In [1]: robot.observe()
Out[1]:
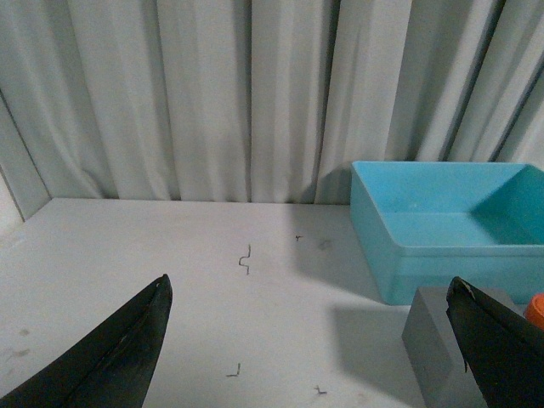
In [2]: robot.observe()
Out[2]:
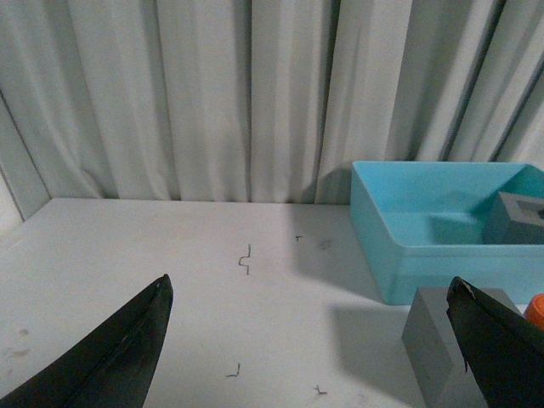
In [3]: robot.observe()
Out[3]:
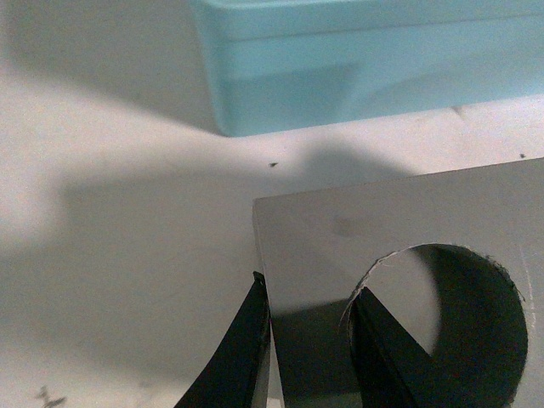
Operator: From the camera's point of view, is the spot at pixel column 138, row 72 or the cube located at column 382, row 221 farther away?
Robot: spot at pixel column 138, row 72
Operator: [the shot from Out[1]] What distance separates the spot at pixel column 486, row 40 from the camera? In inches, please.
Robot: 19.6
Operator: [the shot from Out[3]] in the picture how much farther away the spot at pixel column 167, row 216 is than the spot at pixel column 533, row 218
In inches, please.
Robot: 3.3
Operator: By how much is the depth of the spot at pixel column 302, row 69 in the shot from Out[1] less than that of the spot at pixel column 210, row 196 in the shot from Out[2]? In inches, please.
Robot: 5.4
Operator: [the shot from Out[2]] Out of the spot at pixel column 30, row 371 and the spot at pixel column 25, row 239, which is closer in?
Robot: spot at pixel column 30, row 371
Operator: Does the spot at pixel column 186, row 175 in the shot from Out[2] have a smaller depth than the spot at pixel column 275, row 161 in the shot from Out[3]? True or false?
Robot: False.
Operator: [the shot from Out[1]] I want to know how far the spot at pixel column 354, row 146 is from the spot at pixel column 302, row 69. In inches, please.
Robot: 6.1
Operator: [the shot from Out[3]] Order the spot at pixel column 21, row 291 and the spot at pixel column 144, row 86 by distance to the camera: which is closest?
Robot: spot at pixel column 21, row 291
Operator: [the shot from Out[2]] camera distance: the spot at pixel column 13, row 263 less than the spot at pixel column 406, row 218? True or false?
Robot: True.
